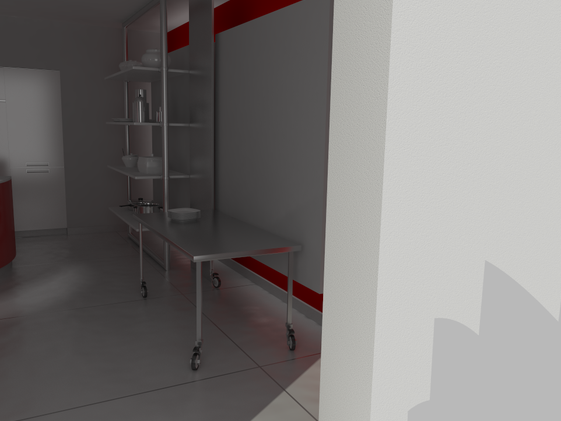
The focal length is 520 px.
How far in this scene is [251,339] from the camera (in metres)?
3.49

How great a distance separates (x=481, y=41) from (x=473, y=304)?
34.9 inches

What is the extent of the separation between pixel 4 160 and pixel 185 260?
8.61 ft

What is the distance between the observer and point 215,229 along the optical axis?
3.73m

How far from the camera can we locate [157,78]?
5711 millimetres

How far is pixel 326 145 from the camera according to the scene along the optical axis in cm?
308

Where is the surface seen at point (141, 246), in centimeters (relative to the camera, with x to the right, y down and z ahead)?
(-115, 30, 430)

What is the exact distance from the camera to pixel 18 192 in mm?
6298

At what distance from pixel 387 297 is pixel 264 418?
4.17 feet

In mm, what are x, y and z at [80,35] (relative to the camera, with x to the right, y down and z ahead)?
(-2446, -2140, 6354)

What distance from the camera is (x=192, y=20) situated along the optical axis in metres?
4.78

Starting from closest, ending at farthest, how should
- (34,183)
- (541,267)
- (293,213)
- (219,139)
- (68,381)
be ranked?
(541,267)
(68,381)
(293,213)
(219,139)
(34,183)

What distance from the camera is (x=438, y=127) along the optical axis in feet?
5.28

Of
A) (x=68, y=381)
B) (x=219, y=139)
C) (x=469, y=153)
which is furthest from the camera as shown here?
(x=219, y=139)

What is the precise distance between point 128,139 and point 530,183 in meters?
5.33

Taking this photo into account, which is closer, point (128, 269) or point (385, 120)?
point (385, 120)

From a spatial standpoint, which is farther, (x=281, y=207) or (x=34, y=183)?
(x=34, y=183)

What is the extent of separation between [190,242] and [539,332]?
6.73ft

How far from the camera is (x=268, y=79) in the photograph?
3.67 metres

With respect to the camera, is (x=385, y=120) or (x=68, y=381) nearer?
(x=385, y=120)

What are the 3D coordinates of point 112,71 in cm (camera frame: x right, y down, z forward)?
(-213, -176, 659)

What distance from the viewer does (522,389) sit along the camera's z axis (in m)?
2.03

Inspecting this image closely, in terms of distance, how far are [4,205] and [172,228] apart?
6.76 feet
